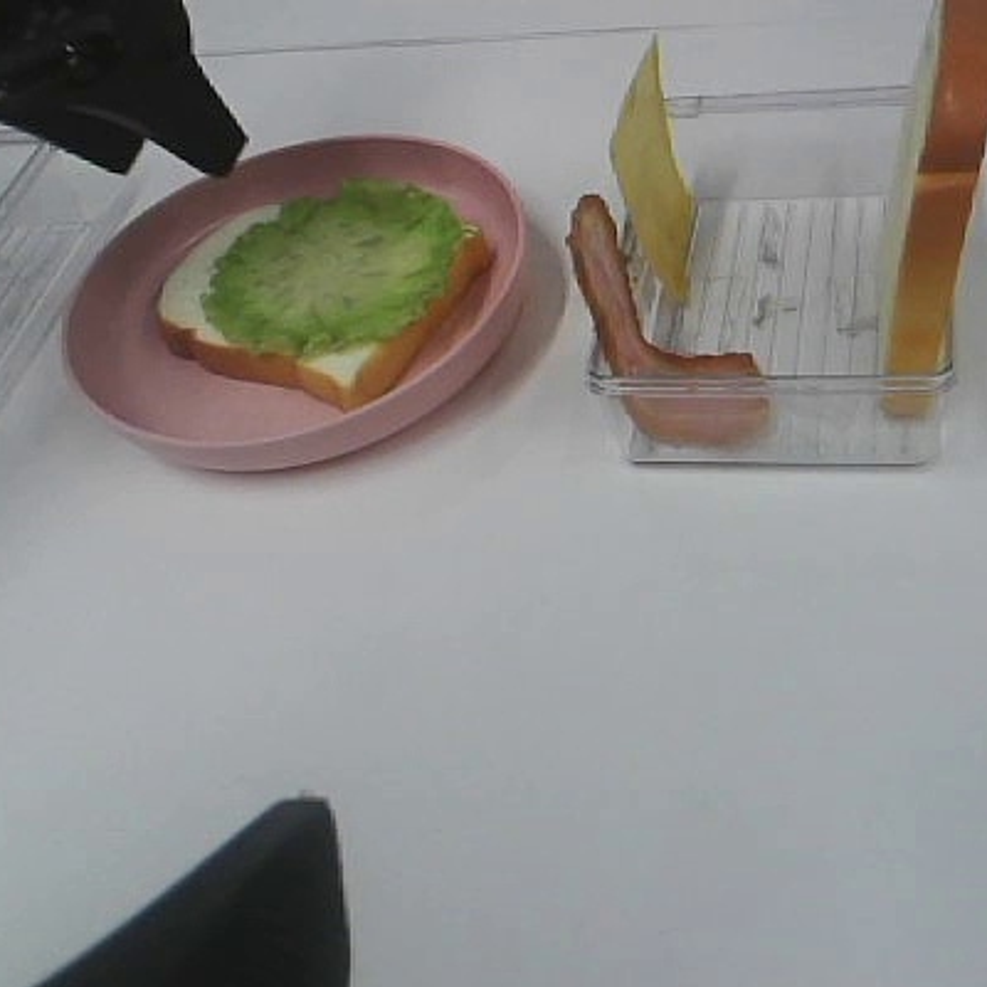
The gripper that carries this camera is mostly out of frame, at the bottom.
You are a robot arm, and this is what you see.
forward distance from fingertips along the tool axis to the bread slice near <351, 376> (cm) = 40.2
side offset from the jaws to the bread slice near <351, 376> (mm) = left: 129
